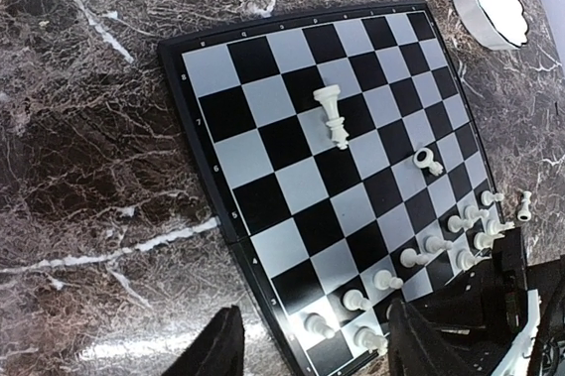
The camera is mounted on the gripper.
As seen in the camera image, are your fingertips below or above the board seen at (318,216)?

below

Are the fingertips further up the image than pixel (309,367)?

yes

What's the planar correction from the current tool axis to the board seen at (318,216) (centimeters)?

0.4 centimetres right, 5.7 centimetres down

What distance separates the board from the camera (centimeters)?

23.6 centimetres

